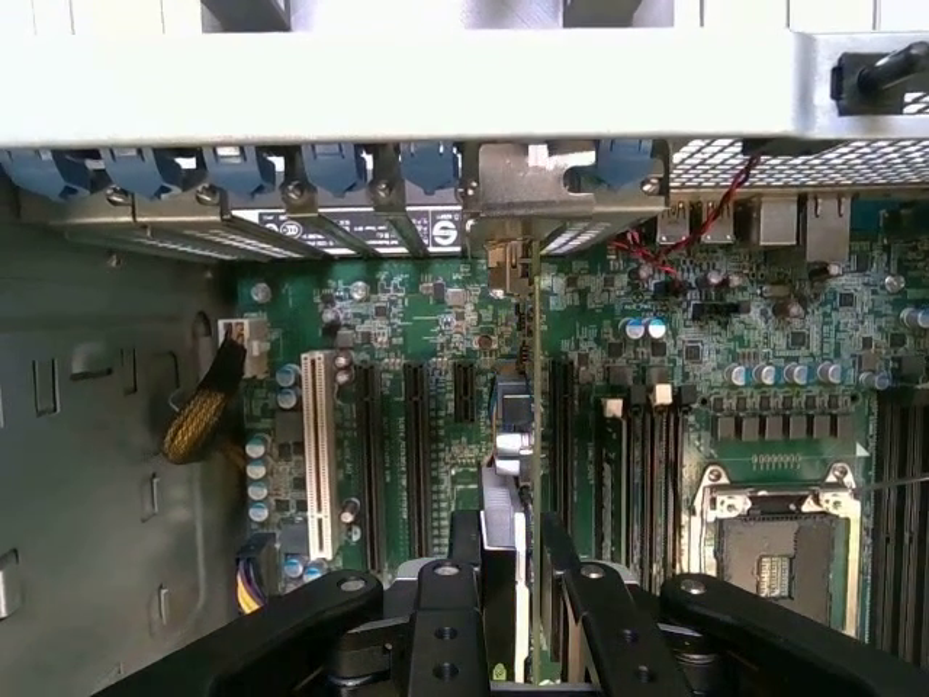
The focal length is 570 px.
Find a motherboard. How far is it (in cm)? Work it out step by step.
Location: (714, 385)
Edge pixels: (246, 418), (887, 418)
Size in the image = 887 - 246 = 641 px
Real size ≈ 27.7 cm
Depth = focal length · real size / size in the image = 570 · 27.7 / 641 = 24.6 cm
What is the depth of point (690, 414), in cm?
24.4
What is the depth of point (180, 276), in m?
0.207
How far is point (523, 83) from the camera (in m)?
0.088
